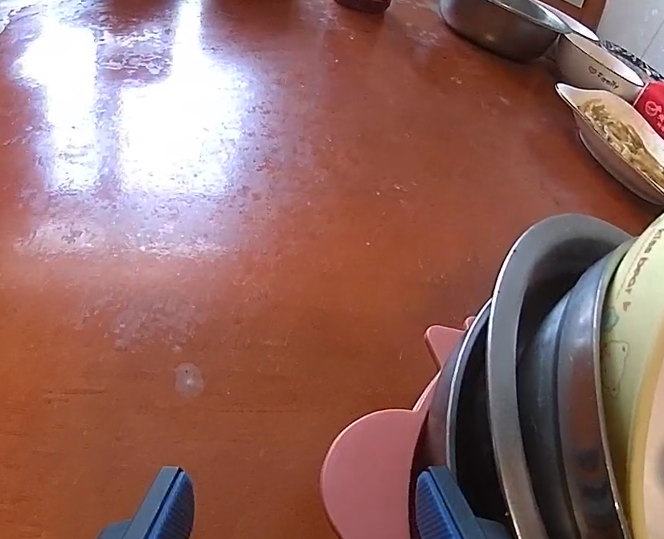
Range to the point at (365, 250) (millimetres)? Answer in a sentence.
The point at (365, 250) appears at a camera distance of 230 millimetres.

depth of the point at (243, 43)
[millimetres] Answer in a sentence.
From the lens, the point at (243, 43) is about 350 millimetres away.

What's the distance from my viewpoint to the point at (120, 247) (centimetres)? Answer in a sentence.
In this image, the depth of the point at (120, 247) is roughly 19.5 centimetres.

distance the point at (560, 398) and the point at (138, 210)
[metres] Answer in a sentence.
A straight line from the point at (560, 398) to the point at (138, 210) would be 0.186 metres long.

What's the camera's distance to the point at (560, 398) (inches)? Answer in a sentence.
From where the picture was taken, the point at (560, 398) is about 3.8 inches away.

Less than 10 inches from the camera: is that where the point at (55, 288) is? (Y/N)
Y

